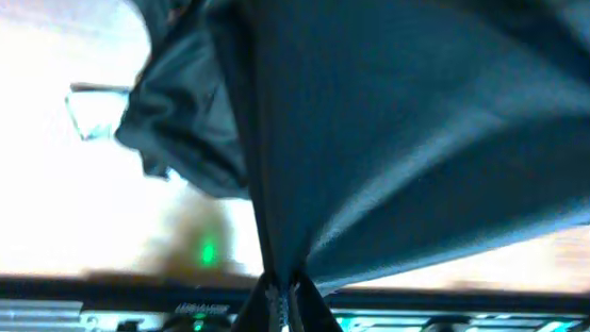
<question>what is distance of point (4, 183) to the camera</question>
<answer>22.2 centimetres.</answer>
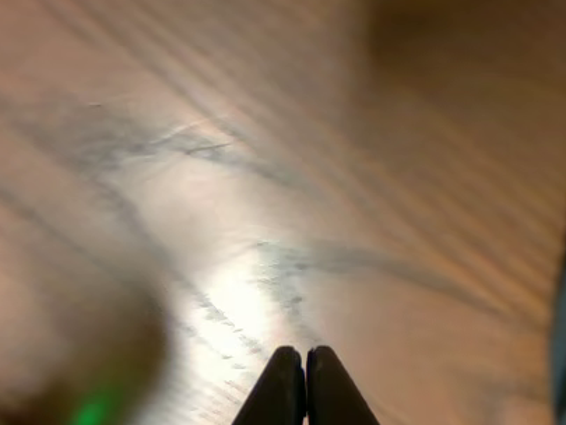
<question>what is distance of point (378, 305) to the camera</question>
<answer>19.1 centimetres.</answer>
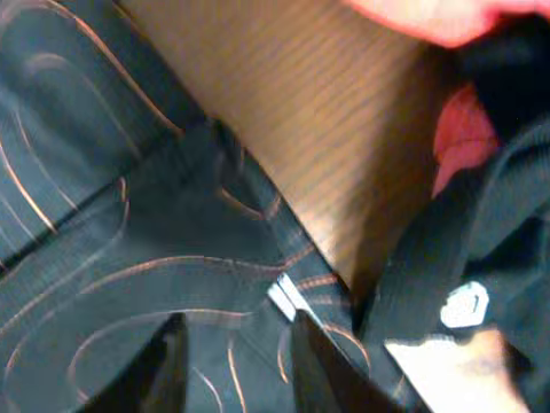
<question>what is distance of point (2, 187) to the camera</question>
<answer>12.6 centimetres.</answer>
